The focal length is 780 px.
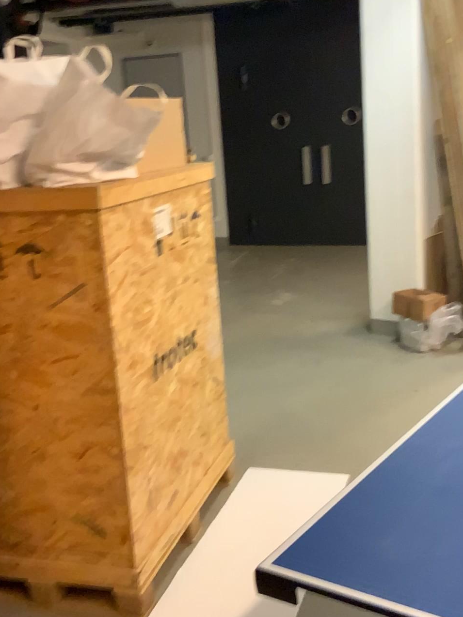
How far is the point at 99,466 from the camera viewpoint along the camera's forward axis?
2440 mm

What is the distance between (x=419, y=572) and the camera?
135 cm

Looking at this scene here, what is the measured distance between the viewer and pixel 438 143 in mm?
4827

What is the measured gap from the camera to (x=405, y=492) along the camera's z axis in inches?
64.7

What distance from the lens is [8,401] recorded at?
2.47 metres

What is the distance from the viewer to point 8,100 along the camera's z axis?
225 cm

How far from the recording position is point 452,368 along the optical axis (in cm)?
453

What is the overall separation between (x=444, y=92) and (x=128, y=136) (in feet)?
10.2

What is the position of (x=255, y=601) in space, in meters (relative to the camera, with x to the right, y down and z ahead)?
(0.08, 0.94, 2.54)

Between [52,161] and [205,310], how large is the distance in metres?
1.07

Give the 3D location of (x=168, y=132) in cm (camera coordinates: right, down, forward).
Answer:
(-23, -64, 281)

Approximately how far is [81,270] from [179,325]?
2.23 ft

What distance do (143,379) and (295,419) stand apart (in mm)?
1619

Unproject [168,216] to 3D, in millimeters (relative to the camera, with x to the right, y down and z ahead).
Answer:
(-229, -337, 2831)

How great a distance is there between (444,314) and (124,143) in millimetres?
3167

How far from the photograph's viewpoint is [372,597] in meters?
1.29

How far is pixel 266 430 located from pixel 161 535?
4.03 ft

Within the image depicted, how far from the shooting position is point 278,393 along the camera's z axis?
14.6 ft
